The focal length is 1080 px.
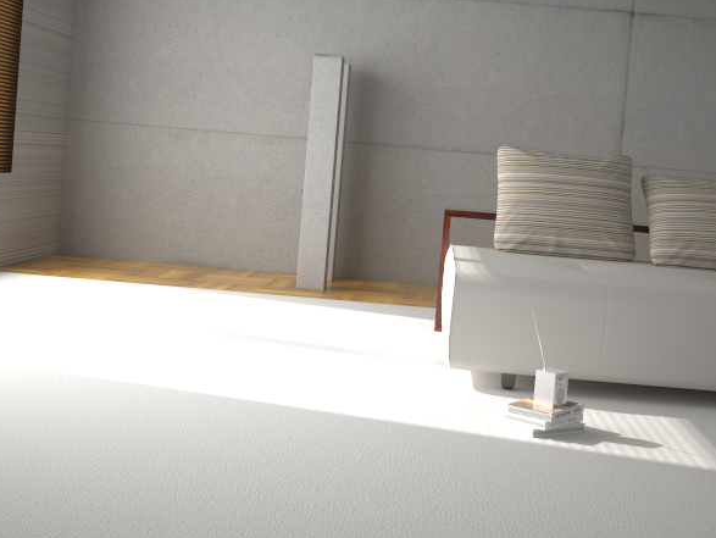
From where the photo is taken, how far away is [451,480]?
3.39 meters

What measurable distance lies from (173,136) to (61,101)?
897mm

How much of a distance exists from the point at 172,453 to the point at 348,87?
5.26m

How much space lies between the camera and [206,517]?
9.54ft

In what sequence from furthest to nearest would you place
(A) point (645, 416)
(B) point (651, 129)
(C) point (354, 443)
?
(B) point (651, 129) → (A) point (645, 416) → (C) point (354, 443)

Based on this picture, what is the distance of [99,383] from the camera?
14.3ft

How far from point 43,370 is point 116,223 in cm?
442

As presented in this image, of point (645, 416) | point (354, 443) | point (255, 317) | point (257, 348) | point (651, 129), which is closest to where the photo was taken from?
point (354, 443)

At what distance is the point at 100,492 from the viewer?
3.06 meters

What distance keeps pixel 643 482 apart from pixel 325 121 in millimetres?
4689

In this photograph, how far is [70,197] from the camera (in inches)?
349

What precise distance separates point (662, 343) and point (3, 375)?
2.74 m

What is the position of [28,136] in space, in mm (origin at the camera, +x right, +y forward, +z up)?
(-2397, 8006, 976)

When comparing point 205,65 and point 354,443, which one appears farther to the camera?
point 205,65

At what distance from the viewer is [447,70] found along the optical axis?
28.0 feet

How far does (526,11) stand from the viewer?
8.44 metres

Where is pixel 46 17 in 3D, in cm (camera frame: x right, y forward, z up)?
(-231, 810, 188)

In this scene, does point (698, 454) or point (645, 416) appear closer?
point (698, 454)

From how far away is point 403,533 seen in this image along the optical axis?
9.44ft

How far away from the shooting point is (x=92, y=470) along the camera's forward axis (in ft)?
10.7

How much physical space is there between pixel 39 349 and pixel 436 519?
257cm

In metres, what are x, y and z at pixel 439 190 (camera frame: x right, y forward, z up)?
(0.66, 8.62, 0.63)

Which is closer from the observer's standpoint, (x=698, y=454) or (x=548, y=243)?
(x=698, y=454)
